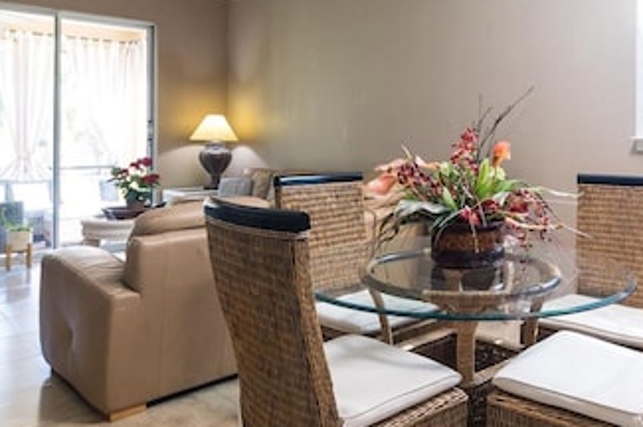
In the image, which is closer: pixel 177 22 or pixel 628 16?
pixel 628 16

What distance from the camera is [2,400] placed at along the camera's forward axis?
2.90 metres

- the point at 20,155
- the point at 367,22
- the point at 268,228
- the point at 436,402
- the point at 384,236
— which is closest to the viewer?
the point at 268,228

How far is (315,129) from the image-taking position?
551 cm

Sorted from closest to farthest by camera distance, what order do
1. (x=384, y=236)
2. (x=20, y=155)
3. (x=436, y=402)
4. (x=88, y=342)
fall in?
1. (x=436, y=402)
2. (x=384, y=236)
3. (x=88, y=342)
4. (x=20, y=155)

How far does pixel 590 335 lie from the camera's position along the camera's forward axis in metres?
1.95

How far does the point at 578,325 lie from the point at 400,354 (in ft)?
2.33

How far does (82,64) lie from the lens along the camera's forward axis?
6.09 meters

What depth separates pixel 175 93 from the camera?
21.5 feet

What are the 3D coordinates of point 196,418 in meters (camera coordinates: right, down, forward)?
(-0.48, 0.82, 2.61)

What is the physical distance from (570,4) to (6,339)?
3785 mm

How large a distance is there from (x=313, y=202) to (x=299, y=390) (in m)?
1.21

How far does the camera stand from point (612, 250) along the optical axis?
221cm

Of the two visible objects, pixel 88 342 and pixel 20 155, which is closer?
pixel 88 342

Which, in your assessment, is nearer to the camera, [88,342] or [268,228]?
[268,228]

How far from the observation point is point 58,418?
2.69 m

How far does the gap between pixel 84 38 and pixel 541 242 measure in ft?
17.4

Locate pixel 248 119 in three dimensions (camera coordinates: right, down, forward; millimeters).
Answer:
(-766, -1056, 6528)

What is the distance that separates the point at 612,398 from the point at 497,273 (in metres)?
0.50

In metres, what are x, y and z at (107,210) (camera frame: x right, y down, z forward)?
(-1.64, -0.05, 4.95)

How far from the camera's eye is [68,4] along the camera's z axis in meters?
5.85

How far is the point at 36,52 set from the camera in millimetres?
5862

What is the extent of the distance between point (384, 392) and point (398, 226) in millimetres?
551
